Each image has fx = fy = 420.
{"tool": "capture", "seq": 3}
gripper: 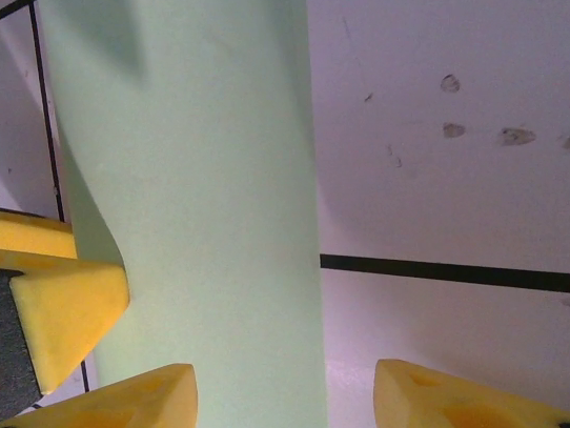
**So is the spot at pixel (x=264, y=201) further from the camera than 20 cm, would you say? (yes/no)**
no

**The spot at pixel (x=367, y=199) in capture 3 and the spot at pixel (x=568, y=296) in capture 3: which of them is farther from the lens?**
the spot at pixel (x=367, y=199) in capture 3

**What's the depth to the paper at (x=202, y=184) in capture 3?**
about 13.3 cm

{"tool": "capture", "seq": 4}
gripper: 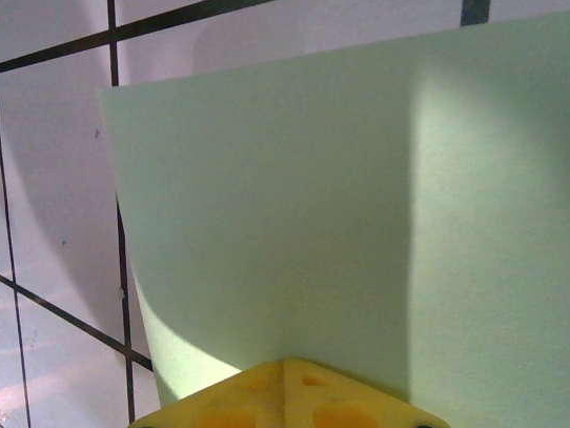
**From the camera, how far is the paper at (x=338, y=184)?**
about 7.6 cm

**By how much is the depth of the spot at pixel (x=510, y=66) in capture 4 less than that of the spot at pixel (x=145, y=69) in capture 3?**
7.9 cm

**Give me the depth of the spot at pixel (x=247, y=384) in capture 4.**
about 7.8 cm

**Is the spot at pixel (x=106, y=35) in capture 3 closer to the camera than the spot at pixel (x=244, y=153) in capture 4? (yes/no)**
no

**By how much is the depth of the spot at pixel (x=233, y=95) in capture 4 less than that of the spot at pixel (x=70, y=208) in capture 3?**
8.8 cm

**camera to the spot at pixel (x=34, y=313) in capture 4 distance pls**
about 18.6 cm

